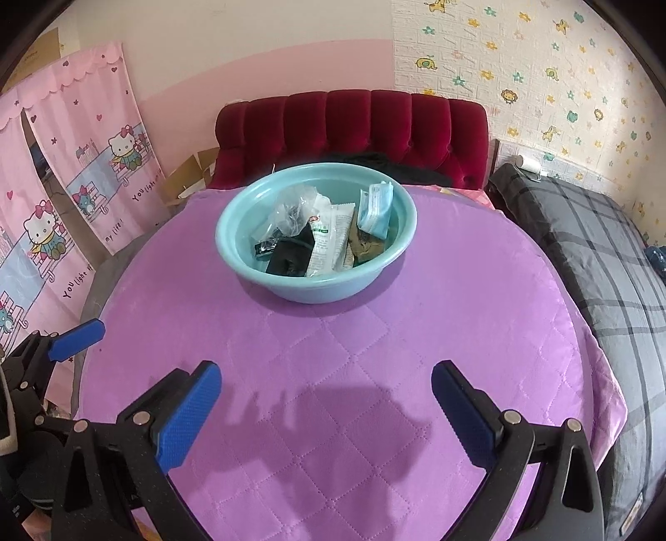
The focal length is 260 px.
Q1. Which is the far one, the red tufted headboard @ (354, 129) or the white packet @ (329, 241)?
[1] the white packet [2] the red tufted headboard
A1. [2]

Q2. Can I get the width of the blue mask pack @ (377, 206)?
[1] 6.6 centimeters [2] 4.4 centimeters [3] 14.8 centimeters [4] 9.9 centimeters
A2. [2]

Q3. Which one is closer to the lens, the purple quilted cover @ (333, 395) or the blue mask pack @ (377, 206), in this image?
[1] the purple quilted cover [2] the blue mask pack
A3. [1]

